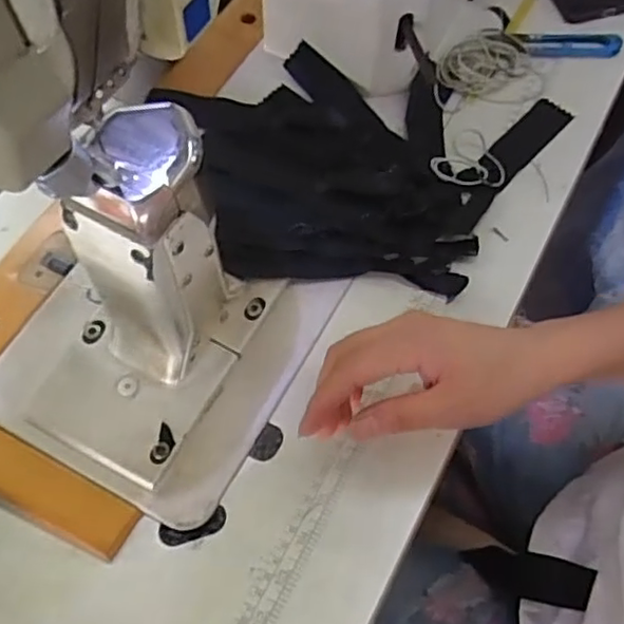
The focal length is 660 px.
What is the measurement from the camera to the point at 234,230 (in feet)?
1.55

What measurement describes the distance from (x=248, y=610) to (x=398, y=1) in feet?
1.37

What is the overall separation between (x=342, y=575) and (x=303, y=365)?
0.460 feet

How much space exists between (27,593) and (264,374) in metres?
0.19

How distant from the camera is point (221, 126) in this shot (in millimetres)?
527

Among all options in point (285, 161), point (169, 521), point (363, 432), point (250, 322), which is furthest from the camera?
point (285, 161)

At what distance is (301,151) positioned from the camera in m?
0.52

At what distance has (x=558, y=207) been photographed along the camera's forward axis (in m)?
0.50

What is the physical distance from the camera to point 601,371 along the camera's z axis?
36.9 centimetres

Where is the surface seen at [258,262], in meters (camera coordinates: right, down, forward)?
(-0.038, -0.035, 0.469)

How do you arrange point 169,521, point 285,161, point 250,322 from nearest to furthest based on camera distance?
point 169,521
point 250,322
point 285,161

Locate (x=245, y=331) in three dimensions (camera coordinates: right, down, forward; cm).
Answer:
(-4.5, 1.3, 45.5)

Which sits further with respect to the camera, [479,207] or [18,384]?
[479,207]

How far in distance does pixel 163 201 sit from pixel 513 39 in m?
0.42

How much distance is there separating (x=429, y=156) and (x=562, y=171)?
0.11 metres

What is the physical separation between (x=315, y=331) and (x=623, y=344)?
0.671 feet

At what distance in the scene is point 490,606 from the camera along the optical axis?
523mm

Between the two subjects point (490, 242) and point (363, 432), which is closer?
point (363, 432)

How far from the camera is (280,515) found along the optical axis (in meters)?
0.41

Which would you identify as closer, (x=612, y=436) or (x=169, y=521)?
(x=169, y=521)

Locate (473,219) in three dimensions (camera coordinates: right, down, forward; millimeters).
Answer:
(124, -71, 497)

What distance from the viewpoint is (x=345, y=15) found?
1.618ft

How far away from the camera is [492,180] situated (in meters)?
0.50
